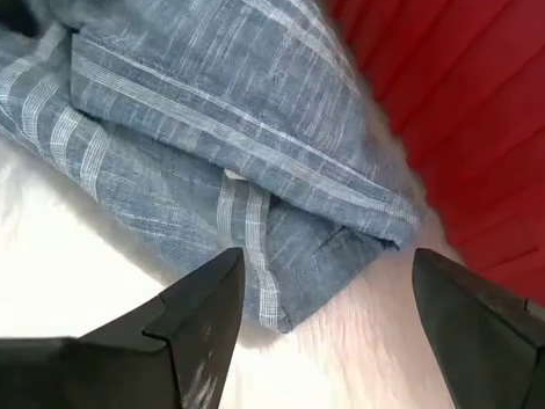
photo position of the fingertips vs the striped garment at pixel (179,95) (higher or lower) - lower
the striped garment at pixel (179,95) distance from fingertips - 5 inches
